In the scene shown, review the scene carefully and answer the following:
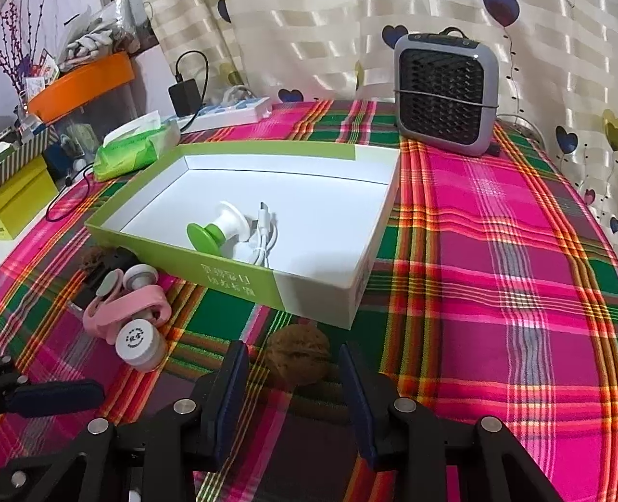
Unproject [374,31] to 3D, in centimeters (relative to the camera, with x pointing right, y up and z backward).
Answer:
(10.6, 34.0, -35.4)

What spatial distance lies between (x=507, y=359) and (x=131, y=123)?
50.5 centimetres

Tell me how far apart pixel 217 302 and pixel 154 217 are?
0.466ft

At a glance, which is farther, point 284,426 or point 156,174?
point 156,174

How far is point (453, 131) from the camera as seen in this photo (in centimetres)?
27.3

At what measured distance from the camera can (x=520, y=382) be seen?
0.11 metres

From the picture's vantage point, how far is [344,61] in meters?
0.42

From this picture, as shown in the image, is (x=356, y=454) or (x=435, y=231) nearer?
(x=356, y=454)

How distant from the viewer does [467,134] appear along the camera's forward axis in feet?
0.86

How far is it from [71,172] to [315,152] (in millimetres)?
577

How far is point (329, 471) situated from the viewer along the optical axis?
0.10 m

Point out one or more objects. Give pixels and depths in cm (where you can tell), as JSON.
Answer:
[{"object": "white cable", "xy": [264, 236]}, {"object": "walnut", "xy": [298, 353], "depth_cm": 11.2}, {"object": "green-and-white spool", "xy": [216, 231], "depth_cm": 18.5}]

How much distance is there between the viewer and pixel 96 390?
109 mm

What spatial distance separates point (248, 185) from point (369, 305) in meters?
0.17

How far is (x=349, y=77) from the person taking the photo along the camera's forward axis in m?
0.45

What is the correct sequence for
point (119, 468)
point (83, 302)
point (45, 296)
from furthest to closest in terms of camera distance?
point (45, 296)
point (83, 302)
point (119, 468)

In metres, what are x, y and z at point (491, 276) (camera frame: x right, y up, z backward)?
(0.118, -0.014, -0.164)

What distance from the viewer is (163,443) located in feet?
0.18
